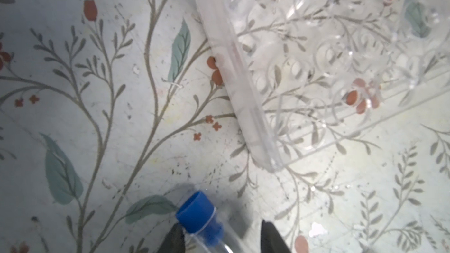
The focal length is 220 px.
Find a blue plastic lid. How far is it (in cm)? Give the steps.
Location: (194, 215)
Edge pixels: (188, 232), (215, 210)
Apparent span = √((215 − 188)² + (232 − 210)²) = 35 px
True span ≈ 1.5 cm
Depth = focal length × true span ÷ apparent span = 220 × 1.5 ÷ 35 = 9.4 cm
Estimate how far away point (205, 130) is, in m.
0.108
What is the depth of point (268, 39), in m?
0.111
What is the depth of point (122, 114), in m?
0.105
